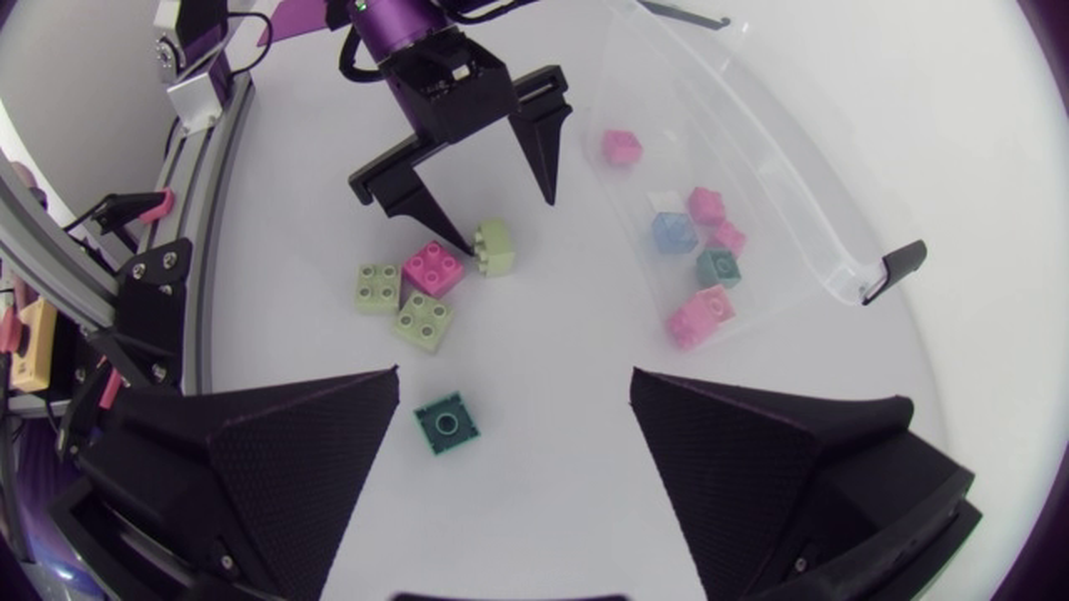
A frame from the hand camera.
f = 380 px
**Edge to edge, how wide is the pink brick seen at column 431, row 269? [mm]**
35 millimeters or so.

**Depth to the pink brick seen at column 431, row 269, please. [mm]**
Roughly 262 millimeters.

